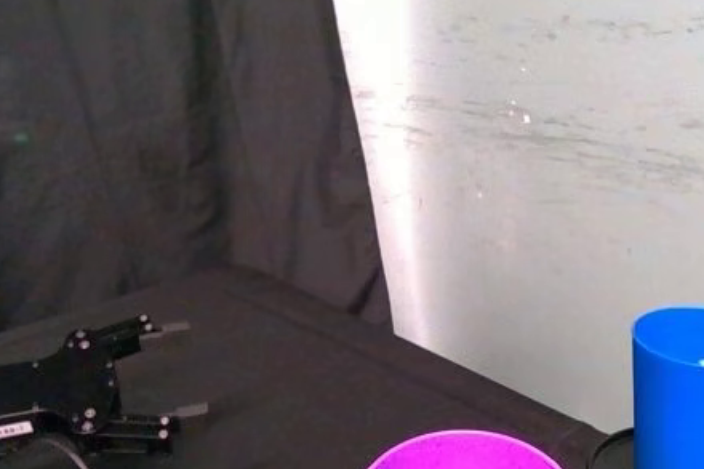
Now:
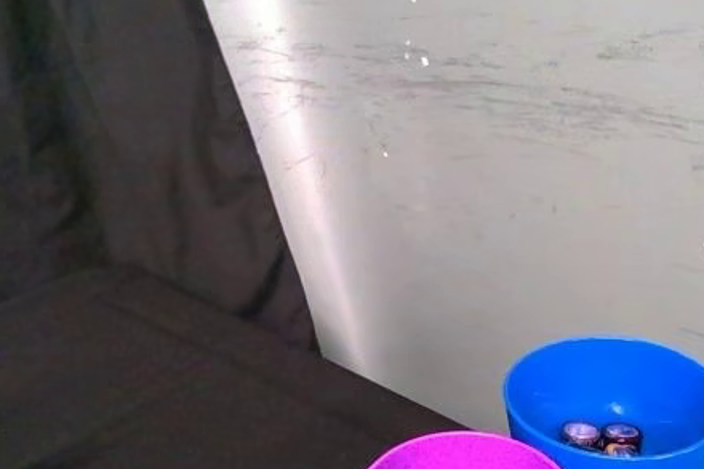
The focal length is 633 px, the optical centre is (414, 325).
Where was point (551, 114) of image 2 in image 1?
[634, 169]
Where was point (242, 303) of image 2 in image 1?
[337, 313]
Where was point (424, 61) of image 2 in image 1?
[526, 119]
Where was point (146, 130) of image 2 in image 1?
[279, 157]
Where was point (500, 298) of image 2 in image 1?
[570, 327]
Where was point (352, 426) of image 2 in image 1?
[461, 402]
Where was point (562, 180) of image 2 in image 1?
[639, 225]
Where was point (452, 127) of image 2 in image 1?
[544, 175]
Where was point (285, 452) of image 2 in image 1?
[406, 416]
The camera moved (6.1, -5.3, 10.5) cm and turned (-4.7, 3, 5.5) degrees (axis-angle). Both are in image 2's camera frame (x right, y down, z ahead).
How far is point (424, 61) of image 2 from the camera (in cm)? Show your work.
In image 1: (526, 119)
Lens distortion: small
Without the rotation = (526, 119) rotated by (4.7, -3, -5.5) degrees = (472, 53)
Parallax in x = 472 - 424 = 48 px
Pixels from centre = 472 - 414 = 58 px
Depth = (focal length * move right - pixels from centre * move ahead) / parallax = (633 * 6.1 - 58 * 10.5) / 48 = (3861.3 - 609) / 48 = 3252.3 / 48 = 67.8 cm
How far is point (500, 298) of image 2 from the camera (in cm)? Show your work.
In image 1: (570, 327)
Lens distortion: small
Without the rotation = (570, 327) rotated by (4.7, -3, -5.5) degrees = (533, 262)
Parallax in y = 262 - 298 = -36 px
Pixels from centre = 262 - 325 = -63 px
Depth = (focal length * move down - pixels from centre * move ahead) / parallax = (633 * (-5.3) - (-63) * 10.5) / (-36) = (-3354.9 - (-661.5)) / (-36) = -2693.4 / (-36) = 74.8 cm
